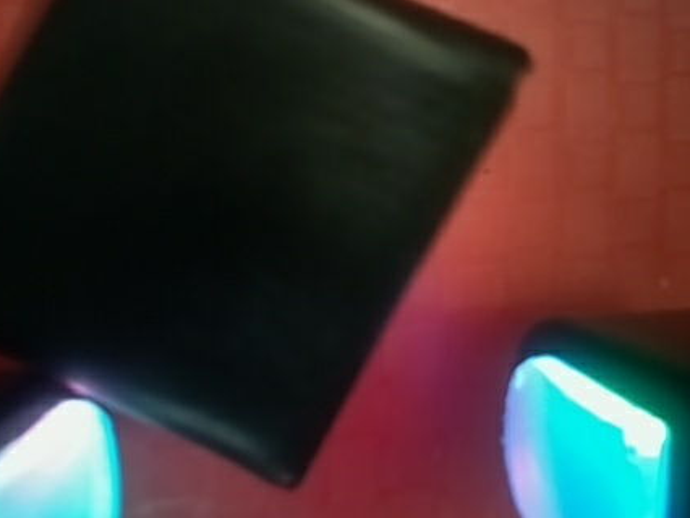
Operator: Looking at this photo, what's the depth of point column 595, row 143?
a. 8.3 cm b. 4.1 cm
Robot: a. 8.3 cm
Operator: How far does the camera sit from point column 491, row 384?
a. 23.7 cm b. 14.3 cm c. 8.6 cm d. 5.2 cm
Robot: c. 8.6 cm
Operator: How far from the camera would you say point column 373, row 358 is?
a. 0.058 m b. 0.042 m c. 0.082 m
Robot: c. 0.082 m
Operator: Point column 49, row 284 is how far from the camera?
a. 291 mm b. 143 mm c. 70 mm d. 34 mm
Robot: c. 70 mm
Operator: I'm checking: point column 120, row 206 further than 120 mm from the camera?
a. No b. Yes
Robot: a. No
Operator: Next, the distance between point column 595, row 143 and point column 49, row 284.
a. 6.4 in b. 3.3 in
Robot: b. 3.3 in
